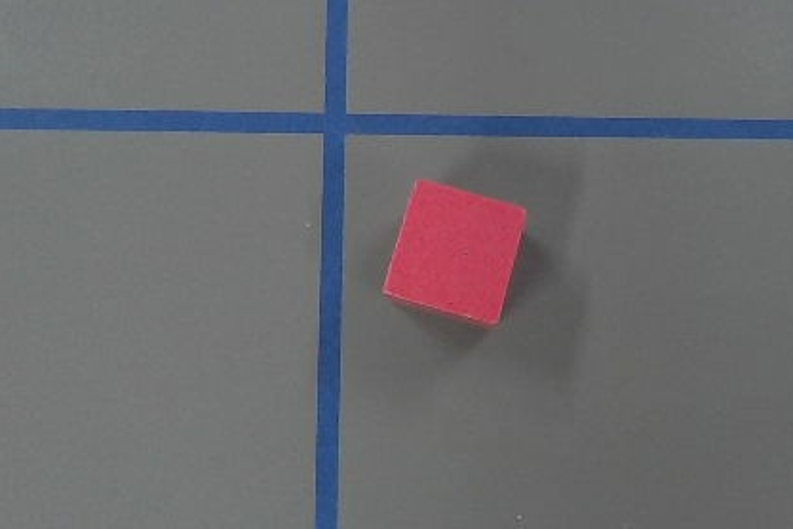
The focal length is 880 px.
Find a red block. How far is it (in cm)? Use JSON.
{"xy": [457, 248], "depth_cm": 36.8}
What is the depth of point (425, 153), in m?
0.424
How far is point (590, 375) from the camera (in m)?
0.417
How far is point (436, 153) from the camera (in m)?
0.424
